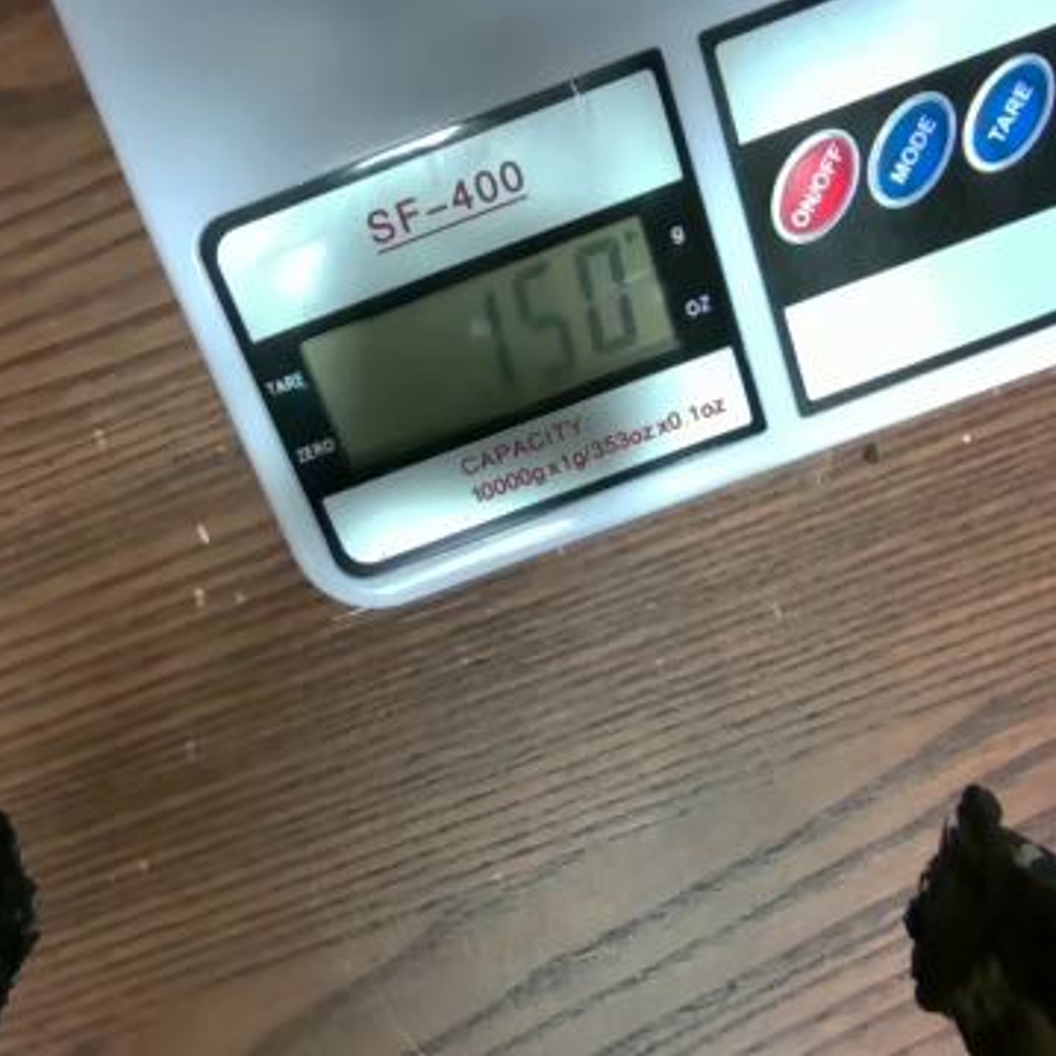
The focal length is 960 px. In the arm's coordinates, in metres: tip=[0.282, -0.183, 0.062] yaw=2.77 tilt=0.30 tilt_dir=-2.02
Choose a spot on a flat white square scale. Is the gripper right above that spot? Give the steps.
Flat white square scale: pixel (430, 83)
Where the gripper would land: (481, 662)
Error right in the image ≈ -0.007 m
Error up in the image ≈ 0.087 m
Image right, in the arm's axes = (cos(yaw), sin(yaw)) = (cos(2.77), sin(2.77)) = (-0.932, 0.363)
Image up, in the arm's axes = (-sin(yaw), cos(yaw)) = (-0.363, -0.932)
Move = error right × image right + error up × image up = -0.007 × (-0.932, 0.363) + 0.087 × (-0.363, -0.932) = (-0.025, -0.084) m
Goal = tip + move = (0.282, -0.183) + (-0.025, -0.084) = (0.257, -0.267) m
Length of the move = √((-0.025)² + (-0.084)²) = 0.088 m
Lined up (within 0.02 m)? 0.088 ≥ 0.02, so no
